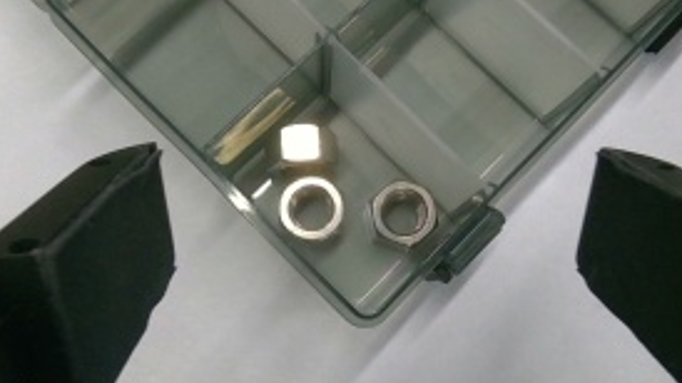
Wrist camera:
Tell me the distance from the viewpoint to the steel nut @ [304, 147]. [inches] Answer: It's about 6.9 in away.
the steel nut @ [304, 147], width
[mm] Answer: Around 15 mm, I'd say.
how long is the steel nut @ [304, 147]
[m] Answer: close to 0.023 m
